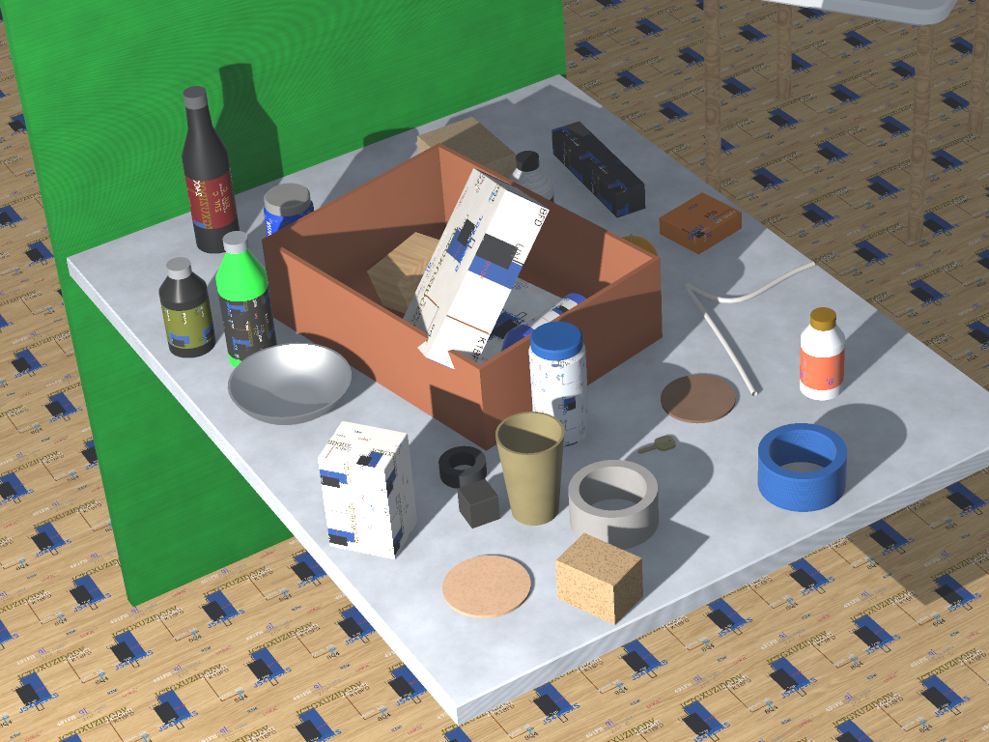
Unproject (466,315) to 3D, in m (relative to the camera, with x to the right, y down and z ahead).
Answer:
(-0.033, -0.064, 2.716)

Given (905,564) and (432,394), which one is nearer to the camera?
(432,394)

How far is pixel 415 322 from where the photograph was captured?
2.816 metres

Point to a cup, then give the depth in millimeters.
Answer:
(531, 465), 2583 millimeters

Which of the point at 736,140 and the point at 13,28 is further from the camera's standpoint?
the point at 736,140

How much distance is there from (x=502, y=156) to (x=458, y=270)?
49.4 centimetres

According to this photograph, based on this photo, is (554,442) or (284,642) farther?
(284,642)

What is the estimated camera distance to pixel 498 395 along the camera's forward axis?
2.733 meters

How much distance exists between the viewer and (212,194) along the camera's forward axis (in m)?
3.071

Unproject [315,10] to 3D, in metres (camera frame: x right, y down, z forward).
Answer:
(-0.241, -0.485, 3.156)

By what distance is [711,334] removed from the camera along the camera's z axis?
291.3cm

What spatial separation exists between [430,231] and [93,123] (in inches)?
18.25

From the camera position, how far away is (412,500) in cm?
264.0

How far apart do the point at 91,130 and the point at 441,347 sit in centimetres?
64.5

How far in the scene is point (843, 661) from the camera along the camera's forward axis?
333.5cm

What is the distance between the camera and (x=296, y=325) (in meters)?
2.966

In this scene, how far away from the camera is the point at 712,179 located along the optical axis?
4262 mm

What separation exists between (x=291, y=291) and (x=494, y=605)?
1.920ft

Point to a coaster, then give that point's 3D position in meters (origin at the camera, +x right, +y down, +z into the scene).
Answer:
(486, 586), at (-0.009, 0.236, 2.567)
